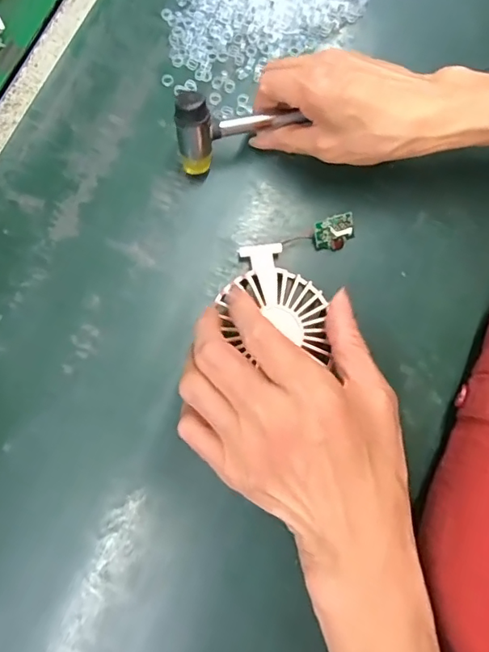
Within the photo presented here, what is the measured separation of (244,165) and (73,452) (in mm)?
237

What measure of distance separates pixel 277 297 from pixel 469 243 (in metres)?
0.155

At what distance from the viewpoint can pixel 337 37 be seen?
1.221 feet

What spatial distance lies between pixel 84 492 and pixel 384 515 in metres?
0.187

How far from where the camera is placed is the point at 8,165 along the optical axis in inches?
13.64

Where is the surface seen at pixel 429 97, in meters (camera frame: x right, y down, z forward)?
(0.112, -0.140, 0.285)

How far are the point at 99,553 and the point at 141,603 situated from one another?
3.8cm

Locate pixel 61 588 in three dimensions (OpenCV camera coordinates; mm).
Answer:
(-116, 155, 339)

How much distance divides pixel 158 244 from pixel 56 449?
0.155 meters

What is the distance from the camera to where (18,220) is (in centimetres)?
34.7

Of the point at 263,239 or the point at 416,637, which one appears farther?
the point at 263,239

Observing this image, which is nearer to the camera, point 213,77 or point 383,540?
point 383,540

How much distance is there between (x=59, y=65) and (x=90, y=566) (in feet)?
1.188

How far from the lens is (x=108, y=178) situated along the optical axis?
353mm

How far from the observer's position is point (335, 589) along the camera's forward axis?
28.2cm

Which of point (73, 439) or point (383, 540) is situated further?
point (73, 439)

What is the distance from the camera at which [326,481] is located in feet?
0.883

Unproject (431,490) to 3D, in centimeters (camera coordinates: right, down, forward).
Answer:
(10.5, 8.8, 32.9)

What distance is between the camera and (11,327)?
0.343m

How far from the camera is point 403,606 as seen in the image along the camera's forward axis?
272mm

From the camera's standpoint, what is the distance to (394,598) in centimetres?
27.2
